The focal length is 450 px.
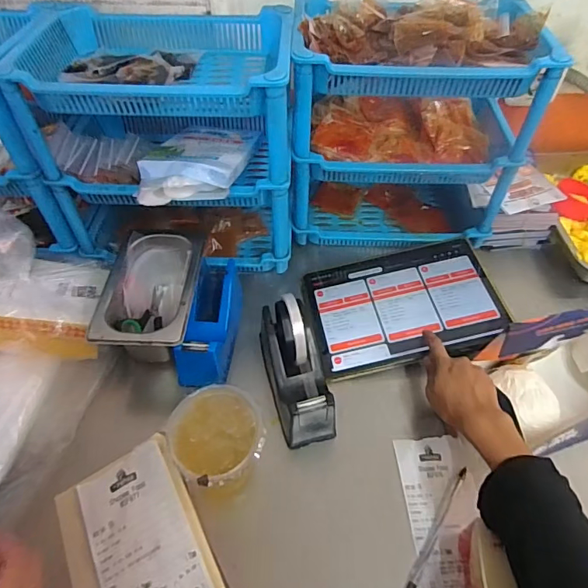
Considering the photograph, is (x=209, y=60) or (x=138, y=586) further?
(x=209, y=60)

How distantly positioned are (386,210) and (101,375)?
1.653ft

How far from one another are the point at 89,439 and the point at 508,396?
1.598 ft

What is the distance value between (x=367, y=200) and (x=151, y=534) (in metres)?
0.573

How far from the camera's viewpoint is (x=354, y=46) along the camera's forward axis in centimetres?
49.6

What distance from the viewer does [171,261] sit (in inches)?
26.25

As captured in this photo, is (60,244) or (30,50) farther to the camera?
(60,244)

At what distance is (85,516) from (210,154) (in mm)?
396

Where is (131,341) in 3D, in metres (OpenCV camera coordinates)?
(-0.180, 0.047, 0.515)

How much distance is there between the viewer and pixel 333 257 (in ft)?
2.392

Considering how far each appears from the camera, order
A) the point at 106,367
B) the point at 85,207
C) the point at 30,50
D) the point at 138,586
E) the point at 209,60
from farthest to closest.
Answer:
the point at 85,207
the point at 106,367
the point at 209,60
the point at 30,50
the point at 138,586

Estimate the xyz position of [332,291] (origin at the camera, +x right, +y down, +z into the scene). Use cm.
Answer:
(5.6, -0.9, 65.2)

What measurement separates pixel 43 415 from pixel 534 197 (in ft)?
2.331

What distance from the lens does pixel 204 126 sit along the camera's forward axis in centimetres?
64.3

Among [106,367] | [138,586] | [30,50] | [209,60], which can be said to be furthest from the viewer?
[106,367]

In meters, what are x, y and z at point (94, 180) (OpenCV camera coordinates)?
(-0.249, -0.145, 0.549)

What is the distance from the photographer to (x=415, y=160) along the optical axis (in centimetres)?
61.3

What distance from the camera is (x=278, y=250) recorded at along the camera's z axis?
633 mm

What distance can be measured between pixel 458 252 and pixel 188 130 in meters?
0.431

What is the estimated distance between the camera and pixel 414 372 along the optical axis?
0.603 meters

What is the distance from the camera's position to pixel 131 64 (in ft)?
1.645

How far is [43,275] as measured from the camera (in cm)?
55.8

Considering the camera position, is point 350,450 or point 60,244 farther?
point 60,244
